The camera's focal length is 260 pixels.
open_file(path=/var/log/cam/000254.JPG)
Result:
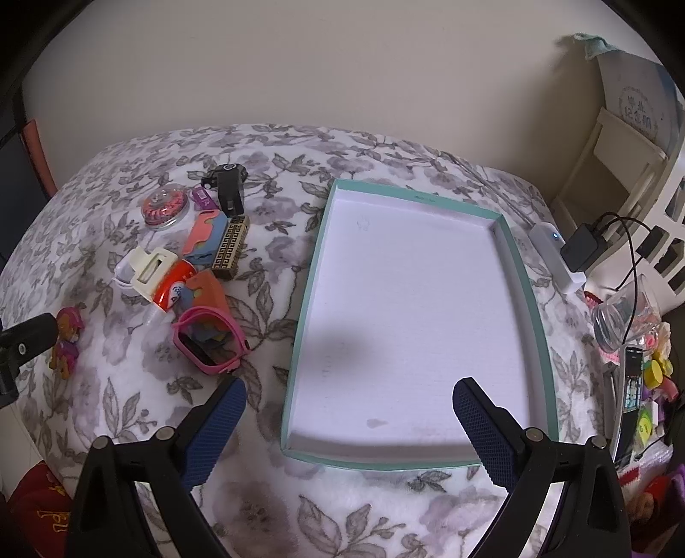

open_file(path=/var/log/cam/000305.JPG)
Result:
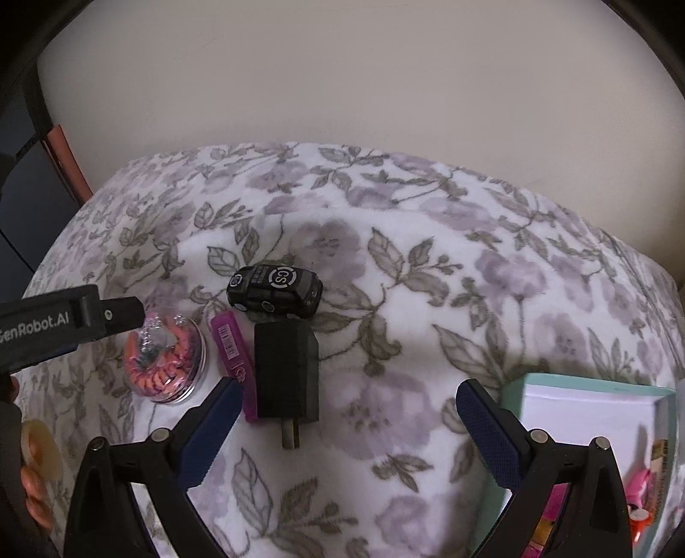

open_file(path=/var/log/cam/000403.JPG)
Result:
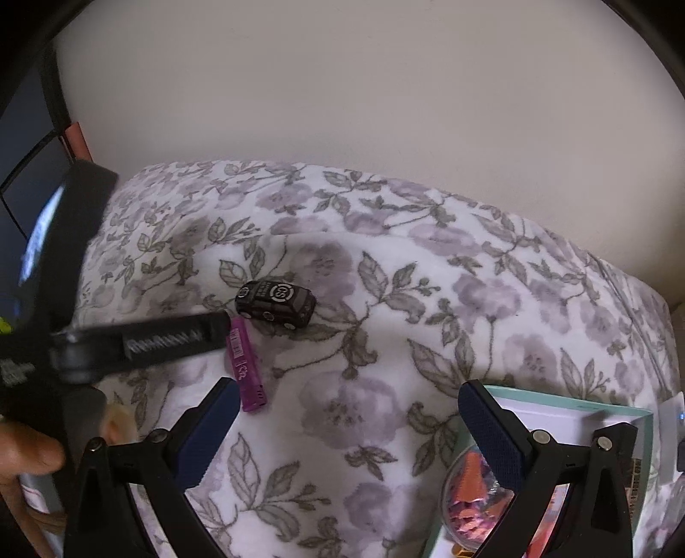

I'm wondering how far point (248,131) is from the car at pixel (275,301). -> 373 mm.
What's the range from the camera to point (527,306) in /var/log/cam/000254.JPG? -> 239 mm.
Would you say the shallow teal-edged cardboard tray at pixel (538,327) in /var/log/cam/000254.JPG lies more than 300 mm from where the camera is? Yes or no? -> No.
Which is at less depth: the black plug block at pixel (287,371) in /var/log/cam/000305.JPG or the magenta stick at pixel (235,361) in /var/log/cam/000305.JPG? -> The black plug block.
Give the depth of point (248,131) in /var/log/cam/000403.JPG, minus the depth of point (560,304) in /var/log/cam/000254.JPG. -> 106 mm.
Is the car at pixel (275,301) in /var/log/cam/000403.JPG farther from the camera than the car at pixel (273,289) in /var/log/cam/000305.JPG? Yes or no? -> Yes.
